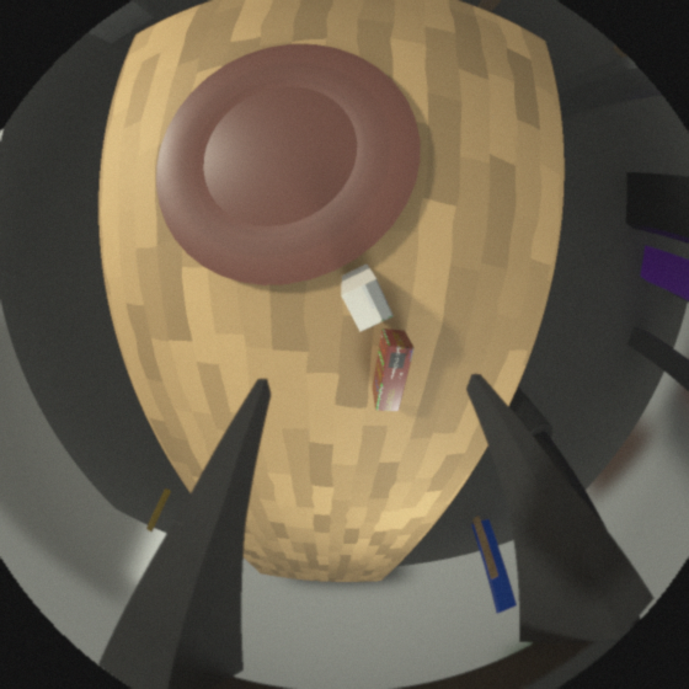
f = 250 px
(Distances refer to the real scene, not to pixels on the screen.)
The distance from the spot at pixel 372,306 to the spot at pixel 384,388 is 97 mm.
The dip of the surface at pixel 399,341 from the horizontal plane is 88°.
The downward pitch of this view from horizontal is 64°.
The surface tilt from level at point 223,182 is 0°.
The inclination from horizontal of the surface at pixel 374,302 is 0°.
